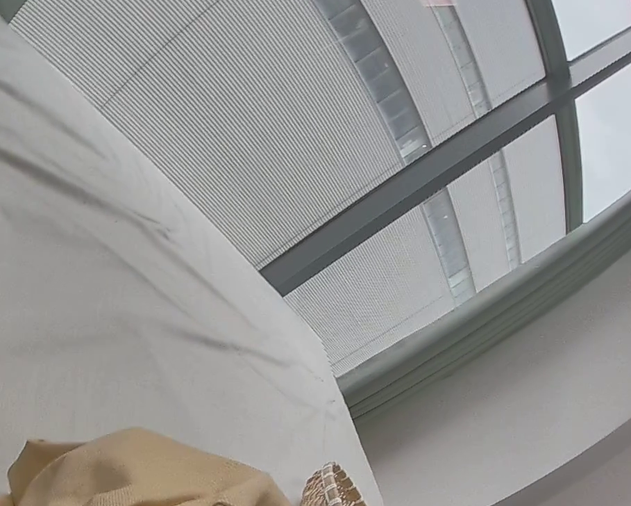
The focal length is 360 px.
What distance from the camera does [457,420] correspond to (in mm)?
1836

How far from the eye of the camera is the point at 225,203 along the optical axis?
4.489ft

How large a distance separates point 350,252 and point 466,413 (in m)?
1.126

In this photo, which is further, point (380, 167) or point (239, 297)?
point (380, 167)

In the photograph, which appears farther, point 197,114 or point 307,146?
point 307,146

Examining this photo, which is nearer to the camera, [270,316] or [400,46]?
[270,316]

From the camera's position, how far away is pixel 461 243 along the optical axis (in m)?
1.752

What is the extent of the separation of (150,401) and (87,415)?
0.323 ft

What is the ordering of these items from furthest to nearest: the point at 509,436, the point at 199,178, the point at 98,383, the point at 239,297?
the point at 509,436 > the point at 199,178 > the point at 239,297 > the point at 98,383

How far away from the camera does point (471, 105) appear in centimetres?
153.9

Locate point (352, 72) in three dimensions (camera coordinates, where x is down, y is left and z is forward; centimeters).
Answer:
(-64.5, -15.1, 130.8)

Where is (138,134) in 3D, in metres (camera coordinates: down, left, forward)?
(-0.422, 0.558, 1.116)

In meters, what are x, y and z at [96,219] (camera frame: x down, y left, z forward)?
(-0.067, 0.331, 0.501)

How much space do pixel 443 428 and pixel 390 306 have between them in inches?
30.08

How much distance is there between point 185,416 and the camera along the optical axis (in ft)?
1.285

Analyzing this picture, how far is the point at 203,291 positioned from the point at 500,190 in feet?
4.927

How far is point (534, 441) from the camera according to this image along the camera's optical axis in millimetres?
1604

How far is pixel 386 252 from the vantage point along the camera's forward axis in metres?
1.636

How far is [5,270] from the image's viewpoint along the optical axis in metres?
0.275

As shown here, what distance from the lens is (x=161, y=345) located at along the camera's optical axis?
446mm

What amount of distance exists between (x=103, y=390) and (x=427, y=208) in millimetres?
1509

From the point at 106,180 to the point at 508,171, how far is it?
5.359 ft

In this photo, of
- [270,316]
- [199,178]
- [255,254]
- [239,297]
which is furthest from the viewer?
[255,254]
